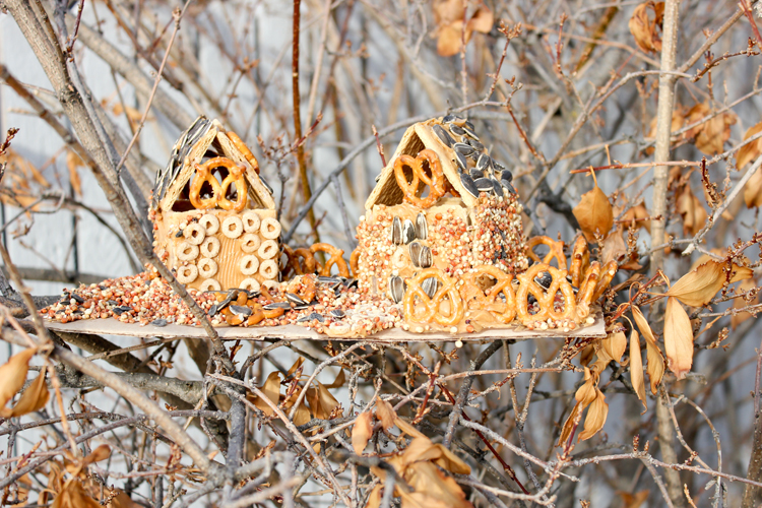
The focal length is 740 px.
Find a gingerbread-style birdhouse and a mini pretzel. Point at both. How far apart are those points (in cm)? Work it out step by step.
Gingerbread-style birdhouse: at (438, 210), depth ≈ 44.8 cm
Mini pretzel: at (544, 296), depth ≈ 39.4 cm
Gap across the image ≈ 7.1 cm
Depth gap = 44.8 - 39.4 = 5.4 cm
Straight-line distance = √(gap across the image² + depth gap²) = √(7.1² + 5.4²) = 8.9 cm
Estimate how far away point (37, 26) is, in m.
0.361
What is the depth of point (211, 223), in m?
0.454
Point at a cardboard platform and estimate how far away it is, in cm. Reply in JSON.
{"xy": [310, 333], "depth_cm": 40.0}
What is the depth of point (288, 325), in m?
0.415
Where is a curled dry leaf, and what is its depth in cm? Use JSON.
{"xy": [706, 282], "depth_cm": 39.5}
